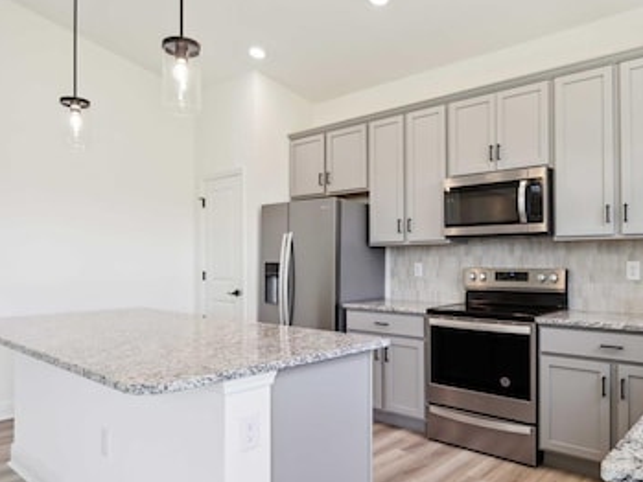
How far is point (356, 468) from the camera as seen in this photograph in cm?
205

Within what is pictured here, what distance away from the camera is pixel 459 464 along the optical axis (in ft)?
9.44

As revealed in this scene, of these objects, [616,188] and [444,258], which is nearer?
[616,188]

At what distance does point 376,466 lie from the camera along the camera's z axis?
2.90 meters

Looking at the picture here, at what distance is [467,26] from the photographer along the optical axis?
3.45m

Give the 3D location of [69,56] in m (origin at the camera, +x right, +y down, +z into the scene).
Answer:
(-2.13, -1.56, 4.41)

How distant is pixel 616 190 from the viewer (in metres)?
2.81

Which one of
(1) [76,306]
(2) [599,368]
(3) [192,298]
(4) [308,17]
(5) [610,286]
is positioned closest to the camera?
(2) [599,368]

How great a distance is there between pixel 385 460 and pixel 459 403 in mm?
597

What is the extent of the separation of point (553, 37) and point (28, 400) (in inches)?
158

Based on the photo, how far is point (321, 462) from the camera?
6.25 ft

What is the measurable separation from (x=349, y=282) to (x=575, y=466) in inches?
77.8

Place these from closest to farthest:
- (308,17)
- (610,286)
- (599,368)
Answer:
1. (599,368)
2. (610,286)
3. (308,17)

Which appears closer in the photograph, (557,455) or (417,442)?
(557,455)

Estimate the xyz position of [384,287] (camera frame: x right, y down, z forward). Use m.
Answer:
(0.56, 0.41, 4.28)

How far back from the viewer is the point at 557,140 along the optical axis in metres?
3.04

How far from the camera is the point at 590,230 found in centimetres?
290

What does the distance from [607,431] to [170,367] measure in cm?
230

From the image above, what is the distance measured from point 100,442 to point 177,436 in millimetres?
680

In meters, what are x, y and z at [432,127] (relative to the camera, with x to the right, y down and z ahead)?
(0.83, -0.84, 3.68)

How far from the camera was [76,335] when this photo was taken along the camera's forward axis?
2.29m

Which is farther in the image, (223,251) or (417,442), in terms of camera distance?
(223,251)

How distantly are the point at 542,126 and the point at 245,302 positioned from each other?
287cm
